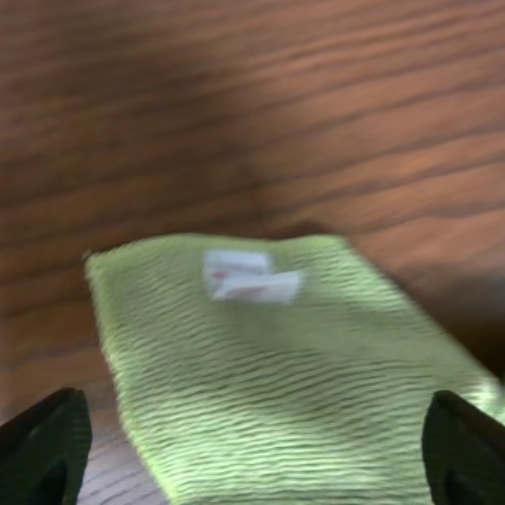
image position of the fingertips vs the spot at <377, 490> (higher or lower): Higher.
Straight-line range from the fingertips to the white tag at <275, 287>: 51 millimeters.
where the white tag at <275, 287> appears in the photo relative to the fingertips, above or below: Above.
